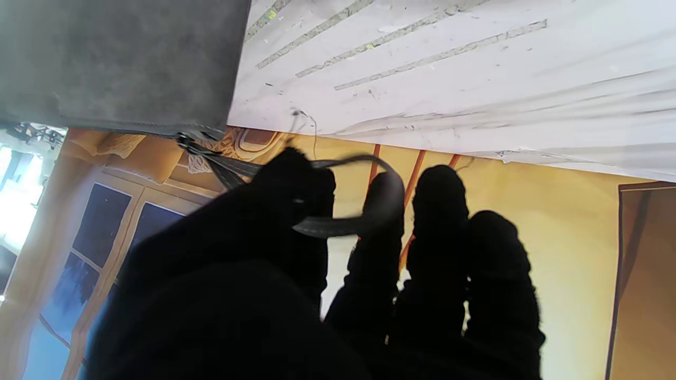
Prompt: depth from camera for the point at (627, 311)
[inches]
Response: Around 14.2 inches.

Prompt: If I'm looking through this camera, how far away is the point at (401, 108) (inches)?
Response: The depth is 16.8 inches.

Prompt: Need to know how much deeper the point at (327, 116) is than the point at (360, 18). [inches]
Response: Roughly 10.8 inches farther from the camera.

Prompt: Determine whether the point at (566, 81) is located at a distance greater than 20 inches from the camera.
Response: no

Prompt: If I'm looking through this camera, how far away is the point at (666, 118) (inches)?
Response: Its depth is about 10.8 inches.

